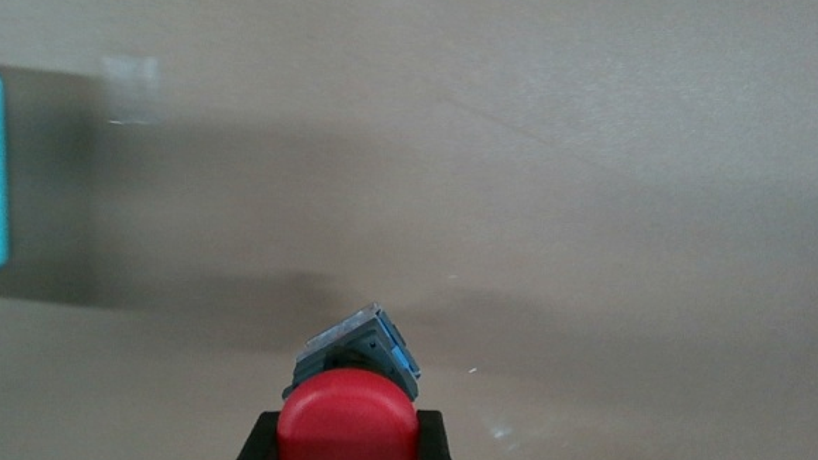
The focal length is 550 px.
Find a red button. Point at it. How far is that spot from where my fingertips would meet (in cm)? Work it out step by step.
Where the fingertips would meet: at (350, 442), depth ~ 16.4 cm
Red button: at (347, 426), depth ~ 14.4 cm
Forward = object depth - fingertip depth = 14.4 - 16.4 = -2.0 cm
Right of the fingertips ~ 0.0 cm
Down from the fingertips ~ -1.2 cm
Total distance = sqrt(forward**2 + right**2 + down**2) = sqrt((-2.0)**2 + 0.0**2 + (-1.2)**2) = 2.3 cm
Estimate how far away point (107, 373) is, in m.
0.28
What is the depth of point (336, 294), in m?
0.27
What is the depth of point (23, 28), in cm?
24.3
